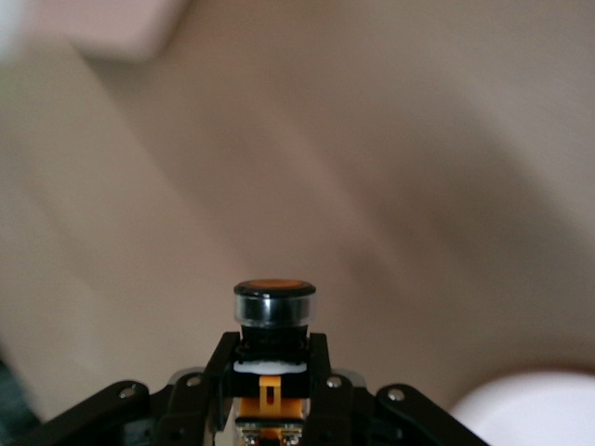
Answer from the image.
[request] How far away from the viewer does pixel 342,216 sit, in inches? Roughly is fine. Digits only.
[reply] 11
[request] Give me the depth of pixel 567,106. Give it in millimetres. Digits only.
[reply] 213
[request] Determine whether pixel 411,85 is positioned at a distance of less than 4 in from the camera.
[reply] No.
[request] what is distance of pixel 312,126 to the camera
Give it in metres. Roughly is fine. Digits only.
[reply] 0.29
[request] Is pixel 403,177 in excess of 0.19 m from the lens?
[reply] Yes.
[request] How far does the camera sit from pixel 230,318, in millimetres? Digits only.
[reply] 368
